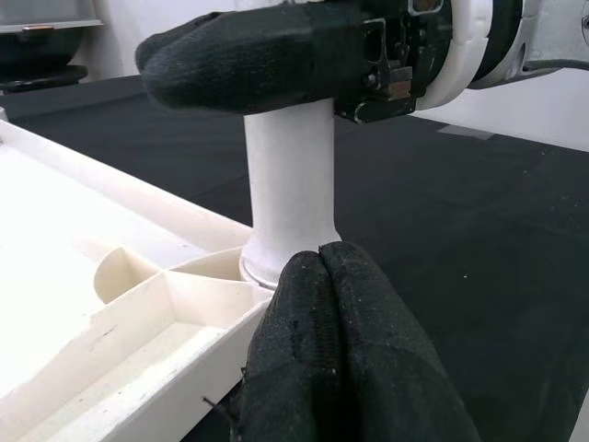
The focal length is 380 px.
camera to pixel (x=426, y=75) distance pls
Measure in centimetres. 13.4
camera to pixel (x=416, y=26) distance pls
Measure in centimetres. 12.3
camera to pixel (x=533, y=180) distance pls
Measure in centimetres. 38.6
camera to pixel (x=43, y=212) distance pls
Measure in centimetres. 28.5
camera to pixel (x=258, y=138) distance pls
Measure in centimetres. 15.5
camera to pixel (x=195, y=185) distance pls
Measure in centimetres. 35.6
